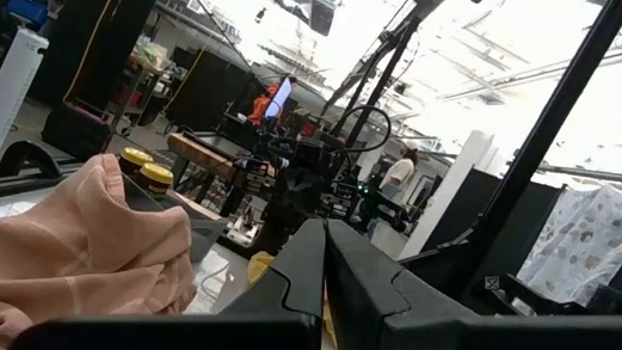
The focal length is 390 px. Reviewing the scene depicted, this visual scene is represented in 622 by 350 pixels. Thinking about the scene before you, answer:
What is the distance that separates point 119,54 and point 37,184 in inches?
137.96

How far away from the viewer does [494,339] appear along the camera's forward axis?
0.036m

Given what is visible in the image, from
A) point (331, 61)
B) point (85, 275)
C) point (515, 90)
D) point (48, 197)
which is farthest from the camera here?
point (331, 61)

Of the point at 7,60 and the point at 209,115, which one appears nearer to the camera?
the point at 7,60

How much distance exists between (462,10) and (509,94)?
135.6cm

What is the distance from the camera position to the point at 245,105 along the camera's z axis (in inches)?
138.04

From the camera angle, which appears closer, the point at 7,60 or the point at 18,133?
the point at 7,60

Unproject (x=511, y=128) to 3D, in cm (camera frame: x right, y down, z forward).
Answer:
(221.9, -51.9, 437.9)

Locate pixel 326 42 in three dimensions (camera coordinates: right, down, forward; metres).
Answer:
(0.187, -1.650, 4.807)

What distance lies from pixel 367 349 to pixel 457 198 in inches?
155.02

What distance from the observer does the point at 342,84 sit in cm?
472.2

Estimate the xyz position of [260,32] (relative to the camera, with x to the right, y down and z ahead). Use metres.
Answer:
(-0.632, -1.781, 4.794)

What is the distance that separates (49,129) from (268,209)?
3496mm

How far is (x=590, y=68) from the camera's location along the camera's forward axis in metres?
0.753

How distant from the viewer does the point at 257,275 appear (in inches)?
25.68

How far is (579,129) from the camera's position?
13.206 feet

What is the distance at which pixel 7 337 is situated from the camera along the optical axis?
0.264 meters

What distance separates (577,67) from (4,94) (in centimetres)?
251.8

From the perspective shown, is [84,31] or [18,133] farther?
[84,31]

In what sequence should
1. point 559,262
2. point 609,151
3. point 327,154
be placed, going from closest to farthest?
point 327,154, point 559,262, point 609,151

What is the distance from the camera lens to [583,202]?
118.98 inches

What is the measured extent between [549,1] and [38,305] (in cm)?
373.3

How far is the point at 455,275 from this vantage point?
78.1 centimetres
